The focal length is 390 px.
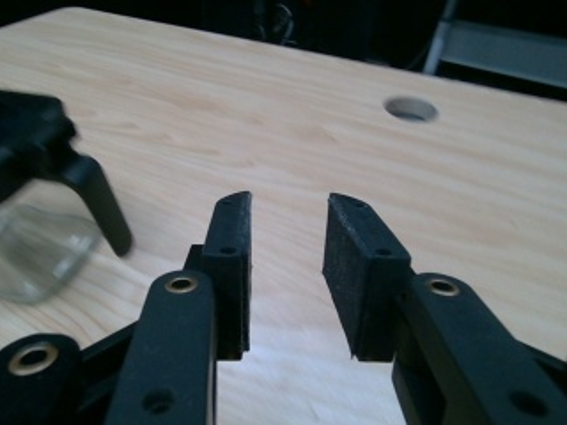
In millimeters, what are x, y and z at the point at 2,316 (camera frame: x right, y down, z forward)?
(-147, 54, 191)

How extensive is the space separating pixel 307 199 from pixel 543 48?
149.0 centimetres

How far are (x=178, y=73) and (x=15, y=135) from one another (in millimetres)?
284

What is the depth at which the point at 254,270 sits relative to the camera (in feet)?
0.734

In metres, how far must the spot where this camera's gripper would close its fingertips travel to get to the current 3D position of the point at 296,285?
0.110

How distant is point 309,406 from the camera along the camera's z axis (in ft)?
0.560

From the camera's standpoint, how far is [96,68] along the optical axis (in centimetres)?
41.9

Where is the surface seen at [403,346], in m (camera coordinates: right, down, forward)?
(0.023, 0.026, 0.076)

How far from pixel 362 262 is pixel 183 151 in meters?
0.256

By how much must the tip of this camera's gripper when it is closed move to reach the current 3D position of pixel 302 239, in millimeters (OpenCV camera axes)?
(10, 11, 131)

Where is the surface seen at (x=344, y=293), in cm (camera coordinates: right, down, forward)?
(1.4, 1.9, 9.1)

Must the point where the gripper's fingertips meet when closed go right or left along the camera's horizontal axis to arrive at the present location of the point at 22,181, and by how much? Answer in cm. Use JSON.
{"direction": "left", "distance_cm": 11.3}

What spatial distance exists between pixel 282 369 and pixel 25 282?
0.150 m

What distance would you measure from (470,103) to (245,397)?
0.354m

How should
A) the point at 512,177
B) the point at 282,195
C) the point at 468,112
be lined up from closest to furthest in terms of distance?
1. the point at 282,195
2. the point at 512,177
3. the point at 468,112

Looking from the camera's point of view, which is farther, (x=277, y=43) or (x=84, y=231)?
(x=277, y=43)

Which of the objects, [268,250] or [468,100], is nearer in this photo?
[268,250]

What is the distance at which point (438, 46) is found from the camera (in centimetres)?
147.9

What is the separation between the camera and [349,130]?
342 millimetres

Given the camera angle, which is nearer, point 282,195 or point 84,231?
point 84,231

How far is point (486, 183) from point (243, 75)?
0.860 ft

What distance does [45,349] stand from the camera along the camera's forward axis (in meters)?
0.057

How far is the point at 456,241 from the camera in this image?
0.818ft

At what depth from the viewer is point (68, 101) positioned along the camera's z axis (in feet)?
1.185

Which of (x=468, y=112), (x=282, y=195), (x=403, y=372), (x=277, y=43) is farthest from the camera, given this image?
(x=277, y=43)

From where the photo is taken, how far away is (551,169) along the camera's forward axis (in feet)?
1.031

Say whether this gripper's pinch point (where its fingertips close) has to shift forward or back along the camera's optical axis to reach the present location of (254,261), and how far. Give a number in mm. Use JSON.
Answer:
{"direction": "forward", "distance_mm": 115}
